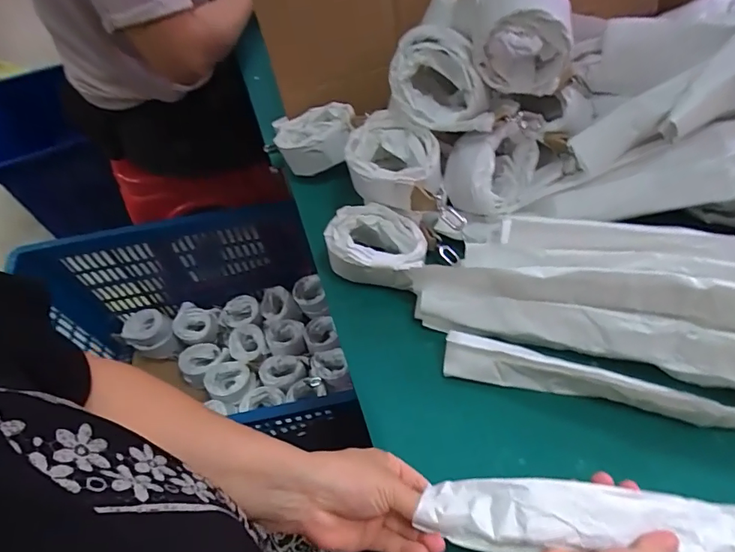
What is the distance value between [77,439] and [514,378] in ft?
1.106

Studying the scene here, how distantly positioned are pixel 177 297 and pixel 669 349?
1179 mm

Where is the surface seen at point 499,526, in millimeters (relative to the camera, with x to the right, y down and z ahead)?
(93, 177, 314)

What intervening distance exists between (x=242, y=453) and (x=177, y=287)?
996 mm

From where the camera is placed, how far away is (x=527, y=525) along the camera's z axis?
0.311 m

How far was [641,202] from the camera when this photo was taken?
1.495 feet

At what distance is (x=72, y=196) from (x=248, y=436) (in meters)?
1.282

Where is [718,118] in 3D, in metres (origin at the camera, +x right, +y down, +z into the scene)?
(0.330, -0.147, 0.424)

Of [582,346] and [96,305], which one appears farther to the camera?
[96,305]

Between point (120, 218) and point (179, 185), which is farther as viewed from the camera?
point (120, 218)

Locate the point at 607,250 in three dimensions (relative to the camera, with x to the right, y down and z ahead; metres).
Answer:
(0.215, -0.022, 0.403)

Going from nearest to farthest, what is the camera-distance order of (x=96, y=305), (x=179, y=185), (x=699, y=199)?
(x=699, y=199) < (x=179, y=185) < (x=96, y=305)

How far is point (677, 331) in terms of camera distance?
15.09 inches

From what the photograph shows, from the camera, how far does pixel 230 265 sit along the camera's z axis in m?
1.202

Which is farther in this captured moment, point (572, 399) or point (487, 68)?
point (487, 68)

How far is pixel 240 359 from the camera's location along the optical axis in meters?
1.185

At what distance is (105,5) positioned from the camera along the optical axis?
0.718 meters

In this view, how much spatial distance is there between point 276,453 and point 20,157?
140.3 centimetres

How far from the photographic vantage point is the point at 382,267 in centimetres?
46.8

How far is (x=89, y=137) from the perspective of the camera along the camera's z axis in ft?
3.843

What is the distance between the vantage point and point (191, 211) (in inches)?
43.55

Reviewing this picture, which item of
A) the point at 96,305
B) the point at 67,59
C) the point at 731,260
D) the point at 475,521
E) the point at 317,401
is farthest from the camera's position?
the point at 96,305

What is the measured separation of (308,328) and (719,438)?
95.2 cm
